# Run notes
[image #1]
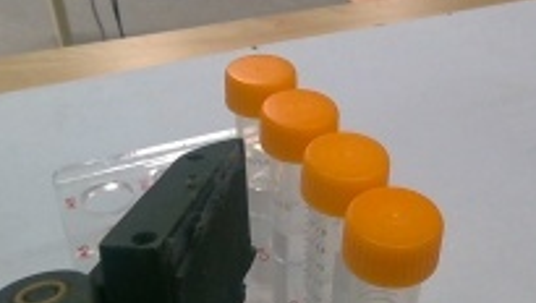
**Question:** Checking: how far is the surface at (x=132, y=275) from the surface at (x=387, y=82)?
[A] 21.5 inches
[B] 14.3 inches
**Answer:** [B] 14.3 inches

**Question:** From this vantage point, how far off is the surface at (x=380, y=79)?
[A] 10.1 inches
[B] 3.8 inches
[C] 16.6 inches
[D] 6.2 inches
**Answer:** [C] 16.6 inches

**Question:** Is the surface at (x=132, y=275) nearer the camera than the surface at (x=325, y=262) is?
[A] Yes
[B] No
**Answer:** [A] Yes

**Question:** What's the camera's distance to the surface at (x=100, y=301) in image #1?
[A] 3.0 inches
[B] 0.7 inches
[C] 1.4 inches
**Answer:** [A] 3.0 inches

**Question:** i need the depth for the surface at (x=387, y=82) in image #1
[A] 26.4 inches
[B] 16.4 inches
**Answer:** [B] 16.4 inches

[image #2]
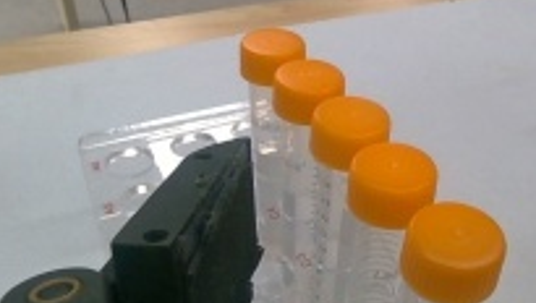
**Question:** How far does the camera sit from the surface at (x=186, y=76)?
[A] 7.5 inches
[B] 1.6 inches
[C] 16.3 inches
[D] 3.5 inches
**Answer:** [C] 16.3 inches

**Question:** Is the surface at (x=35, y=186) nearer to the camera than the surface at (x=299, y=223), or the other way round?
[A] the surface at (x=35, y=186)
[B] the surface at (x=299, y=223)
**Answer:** [B] the surface at (x=299, y=223)

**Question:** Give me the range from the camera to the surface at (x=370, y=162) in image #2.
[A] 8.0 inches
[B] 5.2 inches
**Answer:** [B] 5.2 inches

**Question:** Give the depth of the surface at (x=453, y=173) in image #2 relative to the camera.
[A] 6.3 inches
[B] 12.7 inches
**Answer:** [B] 12.7 inches

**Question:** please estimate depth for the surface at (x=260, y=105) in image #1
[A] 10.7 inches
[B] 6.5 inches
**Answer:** [B] 6.5 inches

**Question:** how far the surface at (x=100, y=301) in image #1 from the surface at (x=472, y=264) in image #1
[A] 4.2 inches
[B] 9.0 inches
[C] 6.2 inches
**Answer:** [B] 9.0 inches

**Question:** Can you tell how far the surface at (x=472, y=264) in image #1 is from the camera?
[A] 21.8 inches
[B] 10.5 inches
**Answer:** [B] 10.5 inches

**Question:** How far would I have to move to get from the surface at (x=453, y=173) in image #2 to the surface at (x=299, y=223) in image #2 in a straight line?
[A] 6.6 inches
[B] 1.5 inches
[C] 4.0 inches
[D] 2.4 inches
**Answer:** [A] 6.6 inches

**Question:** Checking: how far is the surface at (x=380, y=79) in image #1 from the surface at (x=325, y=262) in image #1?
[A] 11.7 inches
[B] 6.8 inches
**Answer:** [A] 11.7 inches

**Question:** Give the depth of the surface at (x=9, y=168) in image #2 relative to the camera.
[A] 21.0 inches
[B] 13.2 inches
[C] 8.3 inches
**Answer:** [B] 13.2 inches

